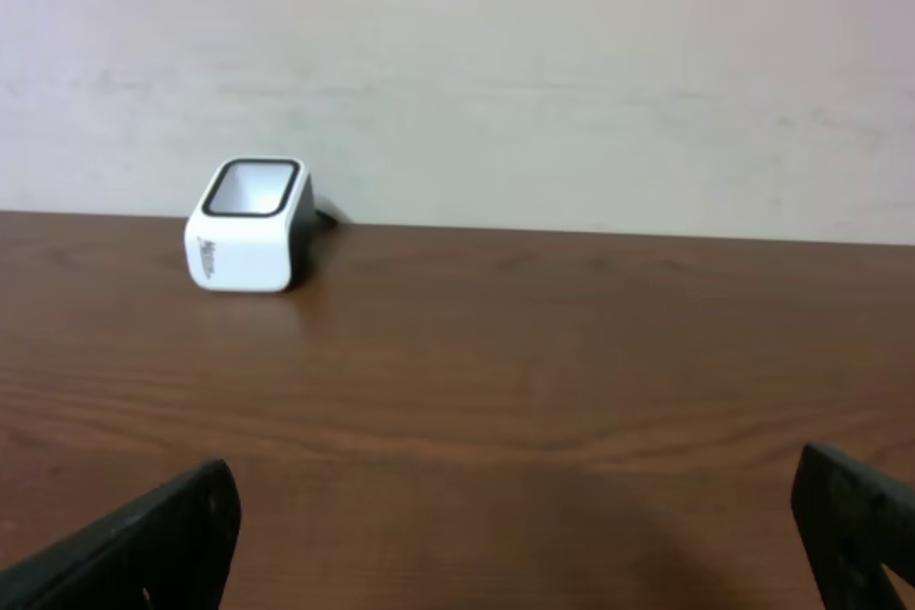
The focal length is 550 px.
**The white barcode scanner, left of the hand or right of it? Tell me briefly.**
Easy: left.

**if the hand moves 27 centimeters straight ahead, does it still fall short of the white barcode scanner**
yes

